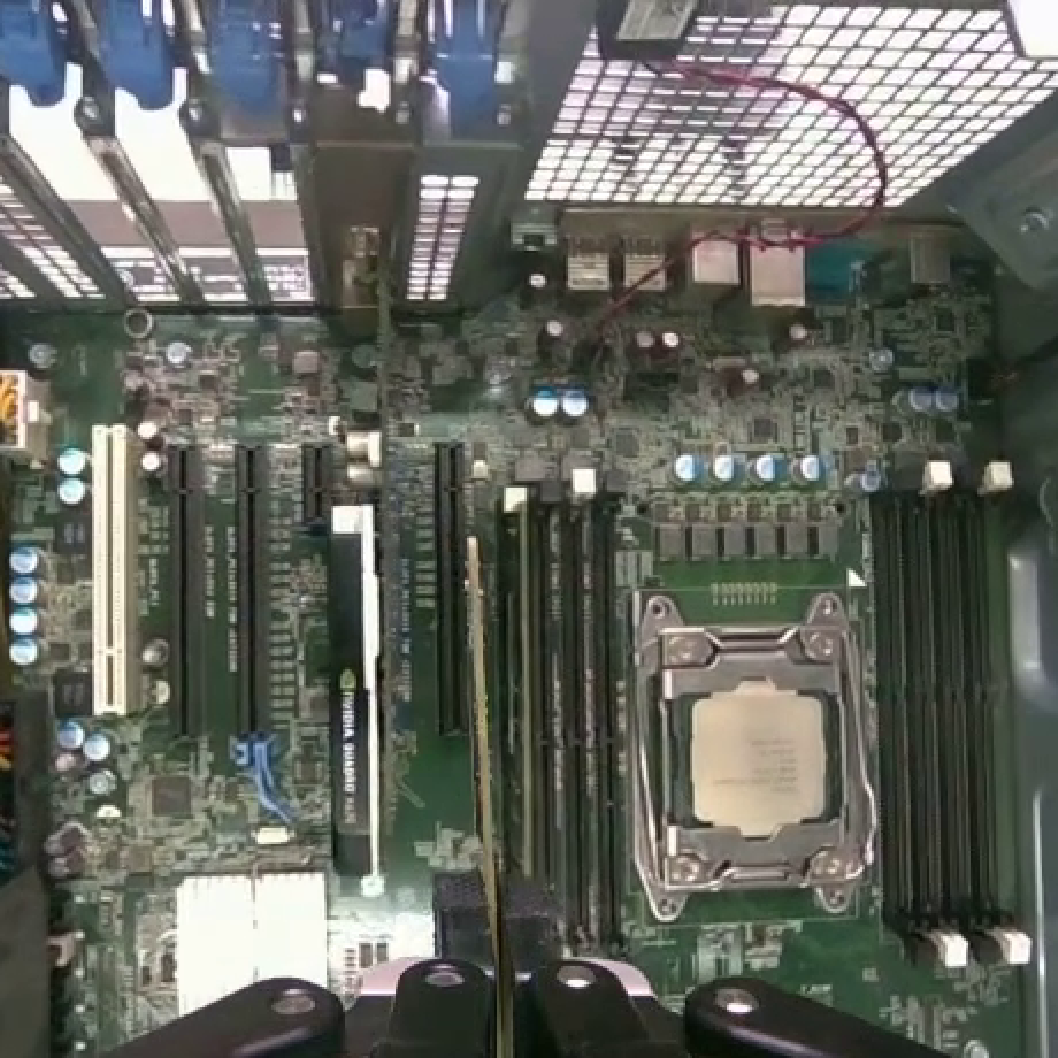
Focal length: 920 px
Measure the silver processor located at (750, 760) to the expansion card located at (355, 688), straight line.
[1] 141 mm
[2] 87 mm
[1] 141 mm
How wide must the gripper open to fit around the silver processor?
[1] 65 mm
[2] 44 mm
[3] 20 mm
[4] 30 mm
[2] 44 mm
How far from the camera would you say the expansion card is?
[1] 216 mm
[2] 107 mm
[1] 216 mm
